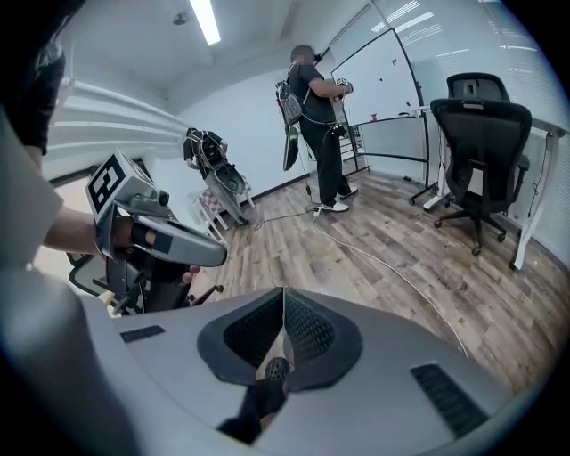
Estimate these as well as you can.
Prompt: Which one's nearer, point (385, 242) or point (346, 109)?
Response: point (385, 242)

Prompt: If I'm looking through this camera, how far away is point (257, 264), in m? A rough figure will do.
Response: 1.2 m

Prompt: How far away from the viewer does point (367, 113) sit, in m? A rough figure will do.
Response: 1.2 m

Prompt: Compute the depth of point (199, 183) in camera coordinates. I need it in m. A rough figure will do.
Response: 2.5 m

